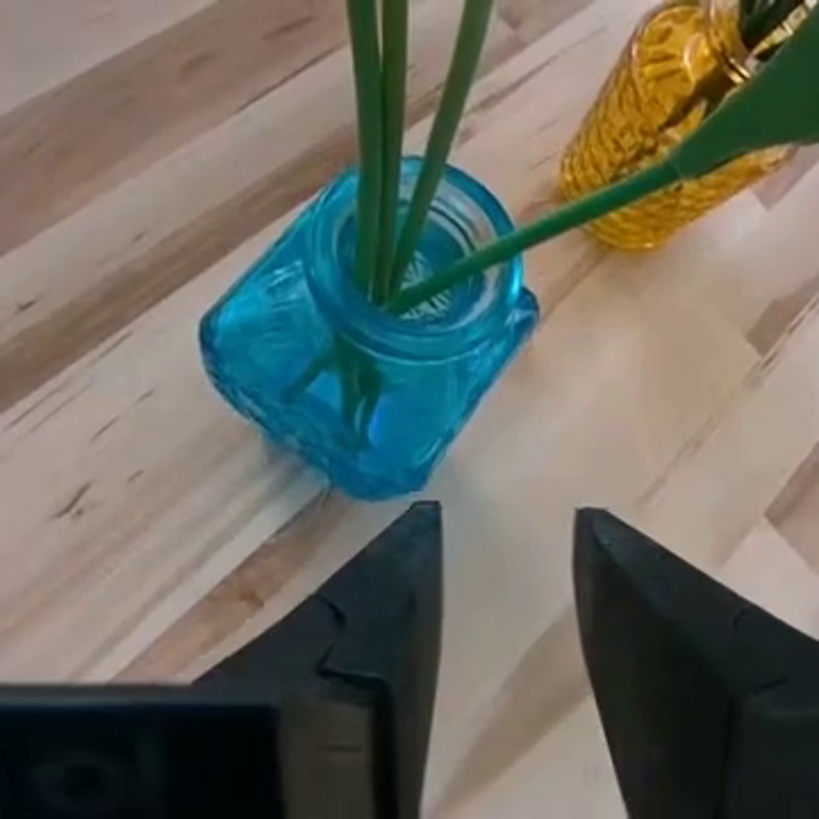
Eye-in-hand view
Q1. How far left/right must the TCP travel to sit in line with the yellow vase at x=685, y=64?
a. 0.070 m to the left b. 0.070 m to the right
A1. b

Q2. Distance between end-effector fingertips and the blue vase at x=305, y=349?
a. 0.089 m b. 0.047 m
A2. a

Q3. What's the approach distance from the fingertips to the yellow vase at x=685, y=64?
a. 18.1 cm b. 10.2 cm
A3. a

